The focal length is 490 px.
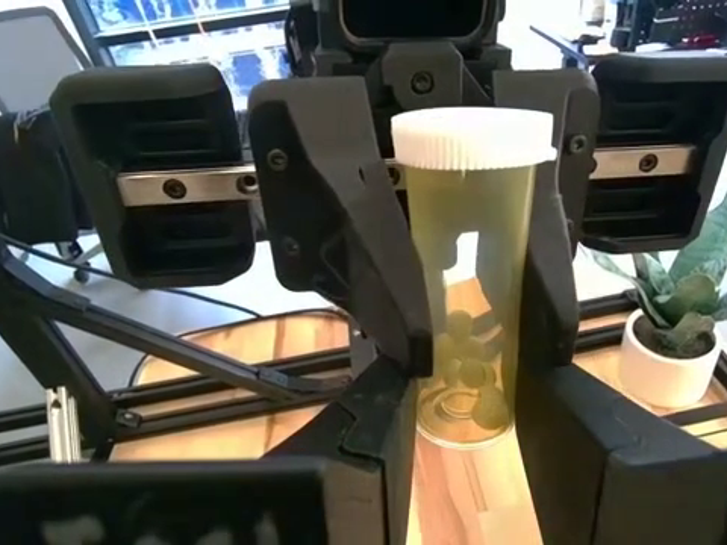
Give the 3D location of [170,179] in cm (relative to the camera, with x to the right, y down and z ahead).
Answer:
(-5.5, -2.7, 14.7)

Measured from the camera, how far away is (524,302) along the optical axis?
9.2 cm

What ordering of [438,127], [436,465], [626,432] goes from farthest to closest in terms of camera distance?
1. [436,465]
2. [438,127]
3. [626,432]

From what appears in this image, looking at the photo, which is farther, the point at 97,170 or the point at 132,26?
the point at 132,26

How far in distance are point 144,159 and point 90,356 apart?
672 millimetres

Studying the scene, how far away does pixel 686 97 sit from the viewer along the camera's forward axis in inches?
5.52

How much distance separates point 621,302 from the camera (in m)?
0.633

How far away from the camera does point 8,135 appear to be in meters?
2.117

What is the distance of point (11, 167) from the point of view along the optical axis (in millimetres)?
2134

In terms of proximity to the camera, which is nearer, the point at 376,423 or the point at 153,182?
the point at 376,423

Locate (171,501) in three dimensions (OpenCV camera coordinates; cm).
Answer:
(-1.4, 1.7, 3.8)

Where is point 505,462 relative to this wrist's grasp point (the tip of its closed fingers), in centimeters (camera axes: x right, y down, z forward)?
(12.9, 18.5, 40.4)

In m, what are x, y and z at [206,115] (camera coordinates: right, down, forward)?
(-0.043, -0.043, 0.141)

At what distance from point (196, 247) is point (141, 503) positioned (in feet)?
0.435

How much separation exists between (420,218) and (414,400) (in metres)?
0.033

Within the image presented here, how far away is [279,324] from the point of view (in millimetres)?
760

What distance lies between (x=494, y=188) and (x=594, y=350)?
609mm

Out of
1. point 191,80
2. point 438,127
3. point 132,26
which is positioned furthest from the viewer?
point 132,26

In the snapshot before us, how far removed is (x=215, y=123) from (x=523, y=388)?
10.8 centimetres

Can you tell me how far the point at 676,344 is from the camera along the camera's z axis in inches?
19.30

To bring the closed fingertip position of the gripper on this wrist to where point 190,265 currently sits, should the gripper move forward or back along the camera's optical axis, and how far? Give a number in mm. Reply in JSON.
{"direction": "forward", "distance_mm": 57}

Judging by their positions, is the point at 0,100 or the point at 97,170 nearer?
the point at 97,170

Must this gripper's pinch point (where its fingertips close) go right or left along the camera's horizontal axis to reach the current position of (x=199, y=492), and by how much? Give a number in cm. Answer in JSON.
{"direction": "left", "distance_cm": 3.5}

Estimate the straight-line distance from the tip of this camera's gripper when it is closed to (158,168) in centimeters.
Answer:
10.3

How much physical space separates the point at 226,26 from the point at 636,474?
4.003m

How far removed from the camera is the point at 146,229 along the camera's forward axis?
15.8 centimetres

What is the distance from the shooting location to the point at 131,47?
3.521 m
